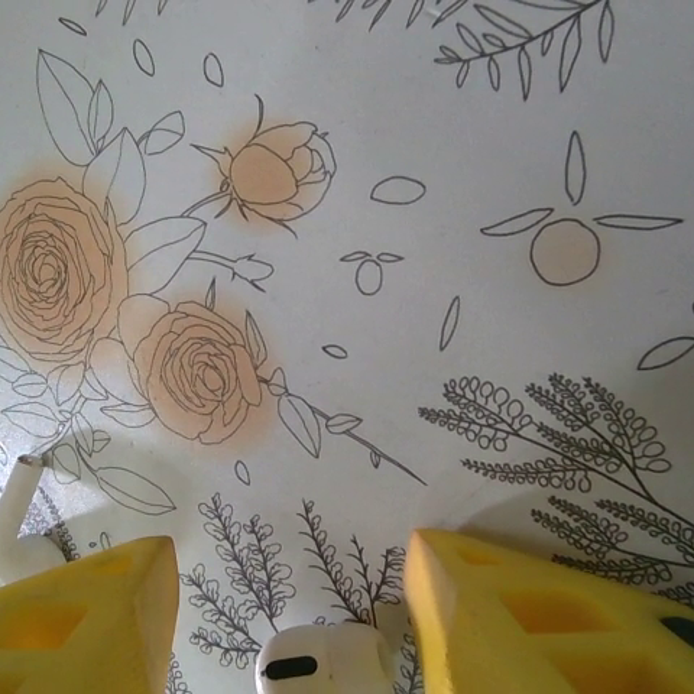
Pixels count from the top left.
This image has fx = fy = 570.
Operator: How far should the hand move laterally to line up with the white earbud near (324, 662) in centimeters? Answer in JSON. Count left as positive.
Robot: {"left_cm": -0.5}
Operator: Estimate the vertical offset, in the tool frame, from the end-effector axis to the white earbud near (324, 662). Answer in centimeters. Answer in JSON. Use signs: + is down.
Robot: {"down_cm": 1.5}
